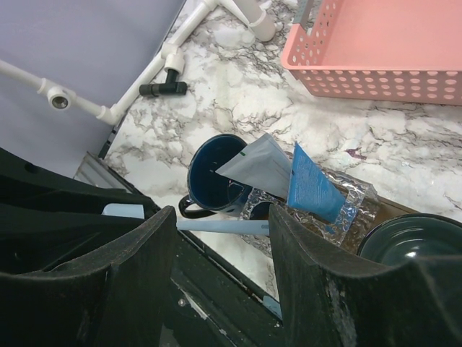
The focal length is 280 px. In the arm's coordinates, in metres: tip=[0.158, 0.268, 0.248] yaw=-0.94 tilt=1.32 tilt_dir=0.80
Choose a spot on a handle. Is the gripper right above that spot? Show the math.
Handle: at (186, 202)
Spot straight below the gripper: (337, 256)
Gap right in the picture ≈ -0.141 m
Gap up in the picture ≈ 0.063 m
Picture right, in the arm's axes = (cos(yaw), sin(yaw)) = (cos(-0.94), sin(-0.94)) = (0.590, -0.808)
Picture up, in the arm's axes = (-sin(yaw), cos(yaw)) = (0.808, 0.590)
Move = gap right · picture right + gap up · picture up = -0.141 · (0.590, -0.808) + 0.063 · (0.808, 0.590) = (-0.032, 0.151) m
Target = tip + move = (0.158, 0.268) + (-0.032, 0.151) = (0.126, 0.419) m
Length of the move = √((-0.032)² + 0.151²) = 0.154 m
Lined up (within 0.02 m)? 0.154 ≥ 0.02, so no
